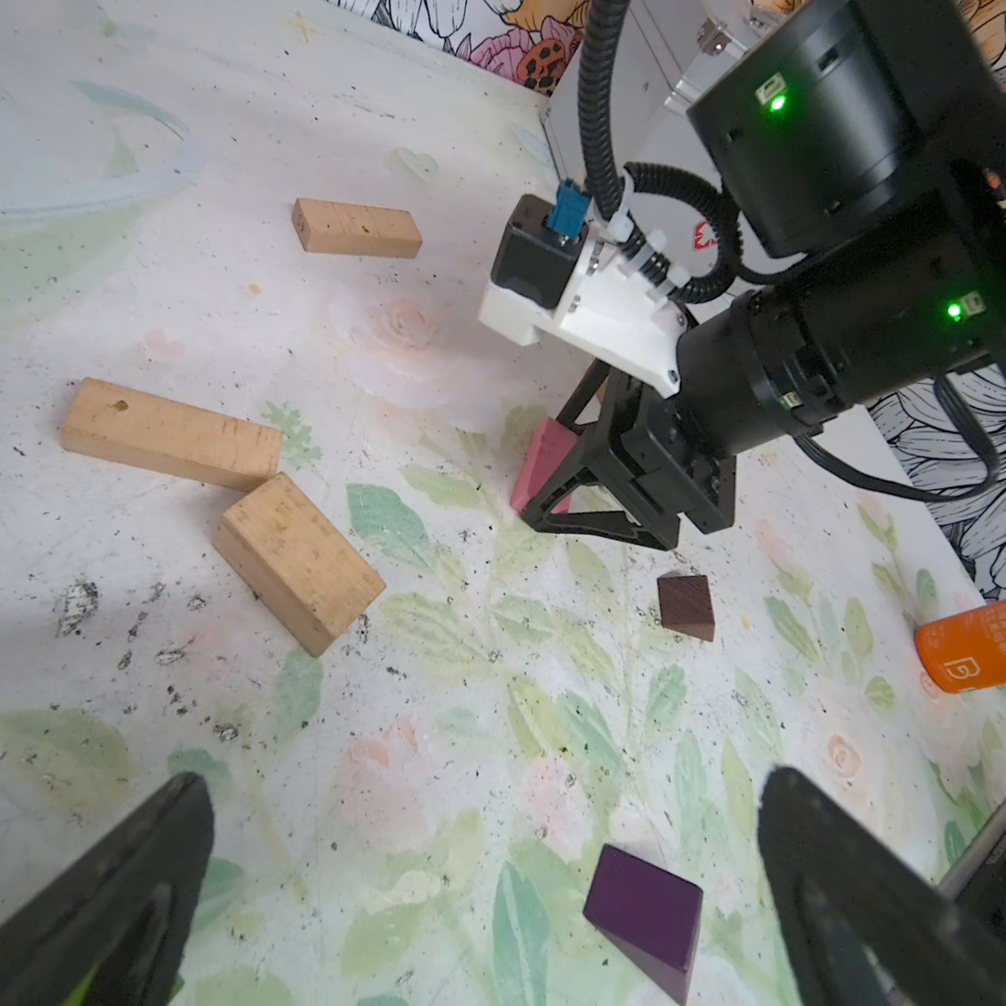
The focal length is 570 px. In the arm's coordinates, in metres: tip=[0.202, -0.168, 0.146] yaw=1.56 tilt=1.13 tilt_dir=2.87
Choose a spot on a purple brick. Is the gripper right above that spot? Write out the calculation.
Purple brick: at (640, 906)
Going straight down, the gripper lands at: (294, 856)
Error right in the image: about 0.138 m
Error up in the image: about -0.016 m
Image right, in the arm's axes = (cos(yaw), sin(yaw)) = (cos(1.56), sin(1.56)) = (0.011, 1.000)
Image up, in the arm's axes = (-sin(yaw), cos(yaw)) = (-1.000, 0.011)
Move = error right * image right + error up * image up = 0.138 * (0.011, 1.000) + (-0.016) * (-1.000, 0.011) = (0.018, 0.138) m
Goal = tip + move = (0.202, -0.168) + (0.018, 0.138) = (0.220, -0.030) m
Distance to move = sqrt(0.018^2 + 0.138^2) = 0.139 m
Lined up (within 0.02 m)? 0.139 >= 0.02, so no
